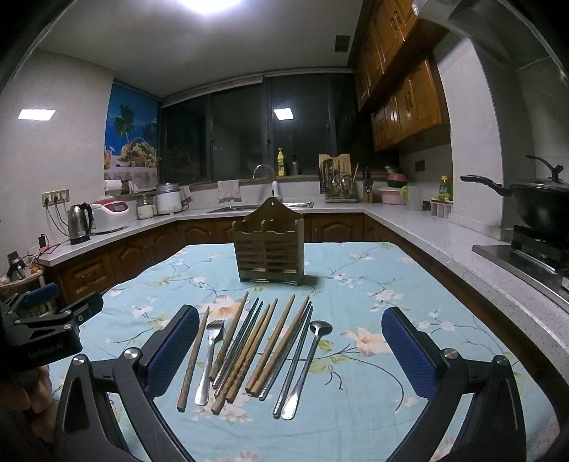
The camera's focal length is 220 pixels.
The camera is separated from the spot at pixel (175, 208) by 188 centimetres.
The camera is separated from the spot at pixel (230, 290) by 44 centimetres.
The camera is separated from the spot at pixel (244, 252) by 48 centimetres.
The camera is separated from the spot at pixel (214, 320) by 34 centimetres.
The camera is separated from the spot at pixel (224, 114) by 204 centimetres.
